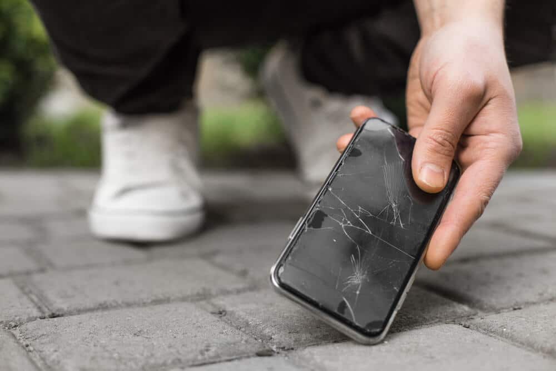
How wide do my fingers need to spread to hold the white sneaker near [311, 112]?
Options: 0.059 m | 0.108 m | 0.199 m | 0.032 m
0.108 m
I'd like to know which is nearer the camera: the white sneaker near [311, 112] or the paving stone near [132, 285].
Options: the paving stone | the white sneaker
the paving stone
